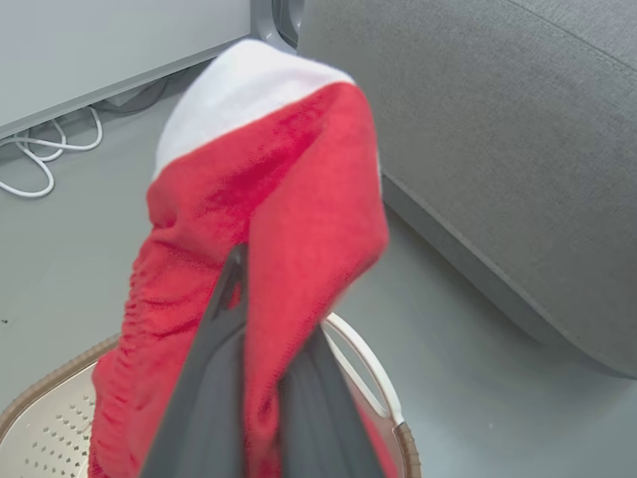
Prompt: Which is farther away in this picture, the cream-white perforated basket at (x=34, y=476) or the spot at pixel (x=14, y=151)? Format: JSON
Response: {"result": "spot at pixel (x=14, y=151)"}

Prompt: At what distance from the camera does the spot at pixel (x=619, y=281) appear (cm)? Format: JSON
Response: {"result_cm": 34.6}

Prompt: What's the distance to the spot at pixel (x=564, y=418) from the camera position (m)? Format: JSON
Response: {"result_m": 0.494}

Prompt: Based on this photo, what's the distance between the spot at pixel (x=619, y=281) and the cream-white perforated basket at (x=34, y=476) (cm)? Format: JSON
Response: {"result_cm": 49.9}

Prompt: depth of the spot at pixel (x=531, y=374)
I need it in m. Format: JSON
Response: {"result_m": 0.519}

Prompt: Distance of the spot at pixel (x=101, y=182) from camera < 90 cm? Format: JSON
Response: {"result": true}

